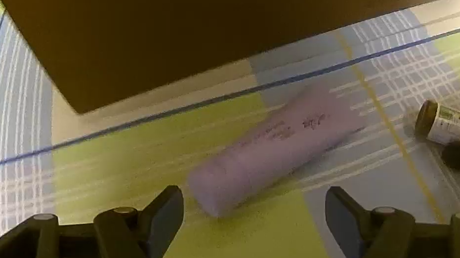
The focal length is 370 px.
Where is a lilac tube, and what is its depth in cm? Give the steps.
Location: (315, 121)
Edge pixels: (256, 126), (288, 173)
Size in the image = sqrt((288 - 256)**2 + (173 - 126)**2) = 57 px
Actual size ~ 3.1 cm
Depth = focal length * actual size / size in the image = 370 * 3.1 / 57 = 20.1 cm
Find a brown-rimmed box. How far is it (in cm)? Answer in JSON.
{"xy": [123, 7], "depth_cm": 17.7}
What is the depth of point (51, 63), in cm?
18.5
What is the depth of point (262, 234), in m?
0.19
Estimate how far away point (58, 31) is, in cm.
17.0
